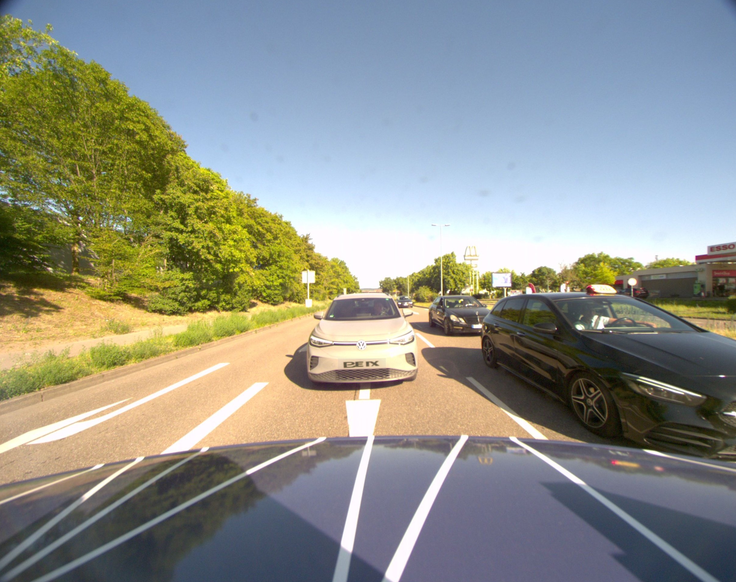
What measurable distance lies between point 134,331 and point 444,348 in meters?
12.2

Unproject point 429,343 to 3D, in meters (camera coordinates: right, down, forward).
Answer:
(2.06, 1.77, 9.22)

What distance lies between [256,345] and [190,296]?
8229 mm

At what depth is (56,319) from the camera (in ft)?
33.9

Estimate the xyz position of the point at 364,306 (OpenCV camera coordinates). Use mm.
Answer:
(-81, 329, 5810)

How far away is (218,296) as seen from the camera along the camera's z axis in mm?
18344

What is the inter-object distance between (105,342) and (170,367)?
451cm

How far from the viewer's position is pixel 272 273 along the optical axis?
28477 millimetres

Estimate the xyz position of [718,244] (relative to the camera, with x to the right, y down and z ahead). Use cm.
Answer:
(3518, -464, 2737)

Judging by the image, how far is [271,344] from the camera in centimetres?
1037

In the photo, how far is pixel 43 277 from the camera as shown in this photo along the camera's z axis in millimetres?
11653

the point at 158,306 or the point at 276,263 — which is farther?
the point at 276,263

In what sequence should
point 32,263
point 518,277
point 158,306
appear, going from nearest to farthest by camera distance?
point 32,263 < point 158,306 < point 518,277

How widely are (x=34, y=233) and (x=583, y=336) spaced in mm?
17389

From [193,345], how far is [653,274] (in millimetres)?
57606

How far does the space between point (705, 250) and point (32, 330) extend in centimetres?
5026

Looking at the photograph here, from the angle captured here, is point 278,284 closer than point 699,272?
Yes

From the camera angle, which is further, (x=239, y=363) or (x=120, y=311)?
(x=120, y=311)

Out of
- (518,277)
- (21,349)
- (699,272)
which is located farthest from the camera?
(518,277)

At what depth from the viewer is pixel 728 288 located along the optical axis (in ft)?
112

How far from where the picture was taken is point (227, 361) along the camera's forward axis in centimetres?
774

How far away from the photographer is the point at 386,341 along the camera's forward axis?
437 cm

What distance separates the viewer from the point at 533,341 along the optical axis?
143 inches
